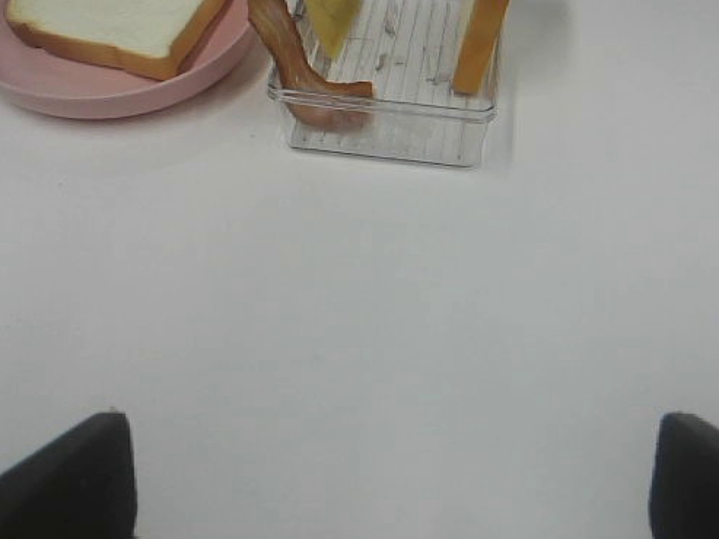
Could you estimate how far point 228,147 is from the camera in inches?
17.78

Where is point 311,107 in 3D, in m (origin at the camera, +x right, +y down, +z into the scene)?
(-0.028, -0.094, 0.424)

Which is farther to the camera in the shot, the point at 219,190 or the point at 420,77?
the point at 420,77

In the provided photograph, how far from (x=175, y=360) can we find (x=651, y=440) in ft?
0.758

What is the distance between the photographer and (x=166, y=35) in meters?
0.473

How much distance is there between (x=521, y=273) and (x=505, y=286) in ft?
0.043

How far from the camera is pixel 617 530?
0.312 metres

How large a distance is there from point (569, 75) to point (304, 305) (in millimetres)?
250

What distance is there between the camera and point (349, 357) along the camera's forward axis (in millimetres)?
364

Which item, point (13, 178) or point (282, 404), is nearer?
point (282, 404)

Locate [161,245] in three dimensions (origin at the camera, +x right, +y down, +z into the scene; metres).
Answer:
(-0.109, -0.013, 0.408)

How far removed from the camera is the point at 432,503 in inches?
12.63

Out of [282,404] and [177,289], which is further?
[177,289]

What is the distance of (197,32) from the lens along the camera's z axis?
0.490 metres

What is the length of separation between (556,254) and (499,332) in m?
0.063

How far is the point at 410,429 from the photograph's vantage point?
0.341 m

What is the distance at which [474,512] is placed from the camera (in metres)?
0.318

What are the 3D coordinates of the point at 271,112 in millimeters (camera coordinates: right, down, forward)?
(-56, -100, 470)

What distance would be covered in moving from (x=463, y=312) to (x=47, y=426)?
8.12 inches

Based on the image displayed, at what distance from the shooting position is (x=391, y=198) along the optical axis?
426 millimetres

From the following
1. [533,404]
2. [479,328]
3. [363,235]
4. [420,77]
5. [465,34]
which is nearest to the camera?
[533,404]

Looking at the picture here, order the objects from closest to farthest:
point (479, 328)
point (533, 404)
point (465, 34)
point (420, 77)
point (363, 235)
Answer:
point (533, 404) → point (479, 328) → point (363, 235) → point (465, 34) → point (420, 77)

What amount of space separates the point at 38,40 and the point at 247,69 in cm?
13.4
